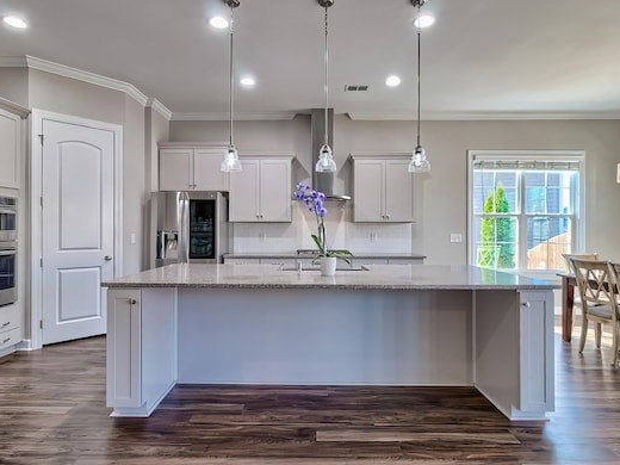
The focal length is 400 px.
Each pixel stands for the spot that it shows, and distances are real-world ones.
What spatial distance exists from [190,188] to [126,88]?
1.38m

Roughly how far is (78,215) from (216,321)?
2178mm

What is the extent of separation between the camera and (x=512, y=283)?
93.9 inches

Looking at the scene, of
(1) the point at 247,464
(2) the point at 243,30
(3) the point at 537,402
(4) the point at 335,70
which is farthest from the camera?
(4) the point at 335,70

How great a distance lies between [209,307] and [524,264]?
185 inches

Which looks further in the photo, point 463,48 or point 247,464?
point 463,48

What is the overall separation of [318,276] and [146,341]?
1158 millimetres

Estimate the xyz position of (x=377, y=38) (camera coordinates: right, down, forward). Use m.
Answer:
(0.57, -1.64, 3.38)

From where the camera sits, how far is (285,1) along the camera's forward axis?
279 cm

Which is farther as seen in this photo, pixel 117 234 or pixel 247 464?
pixel 117 234

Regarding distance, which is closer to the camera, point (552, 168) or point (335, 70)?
point (335, 70)

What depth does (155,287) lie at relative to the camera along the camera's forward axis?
2.47 meters

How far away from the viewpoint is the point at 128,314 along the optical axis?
239cm

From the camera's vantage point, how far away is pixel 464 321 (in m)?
2.95

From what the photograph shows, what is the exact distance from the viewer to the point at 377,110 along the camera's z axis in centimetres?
544

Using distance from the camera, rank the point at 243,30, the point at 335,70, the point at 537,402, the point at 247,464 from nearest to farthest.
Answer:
the point at 247,464 < the point at 537,402 < the point at 243,30 < the point at 335,70

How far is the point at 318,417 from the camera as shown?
8.15 ft

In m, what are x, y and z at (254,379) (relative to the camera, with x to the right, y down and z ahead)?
(-0.41, 1.08, 2.97)

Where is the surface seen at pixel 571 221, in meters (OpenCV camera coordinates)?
(3.68, -0.16, 5.78)

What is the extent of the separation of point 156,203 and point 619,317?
16.2 ft

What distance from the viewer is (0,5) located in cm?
281

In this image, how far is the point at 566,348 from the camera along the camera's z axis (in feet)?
13.1

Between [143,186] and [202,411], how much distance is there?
325 cm
